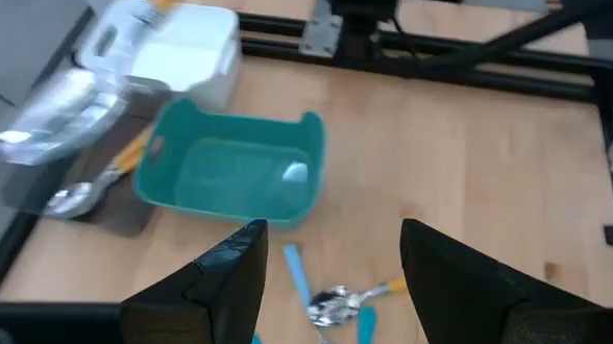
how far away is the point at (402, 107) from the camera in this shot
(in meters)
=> Maybe 0.500 meters.
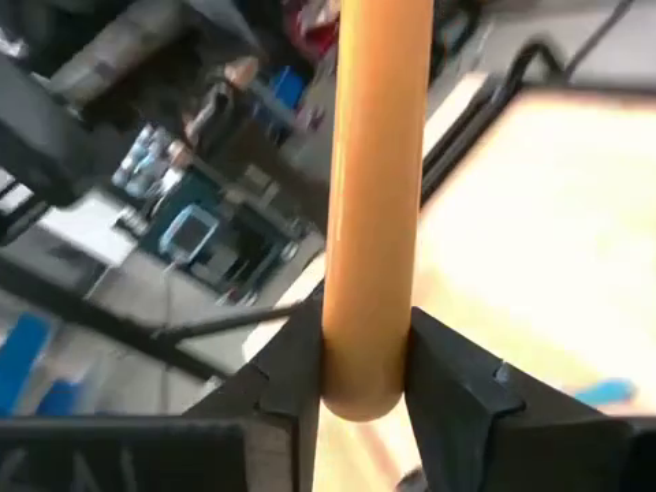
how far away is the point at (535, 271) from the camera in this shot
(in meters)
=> Maybe 0.544 meters.
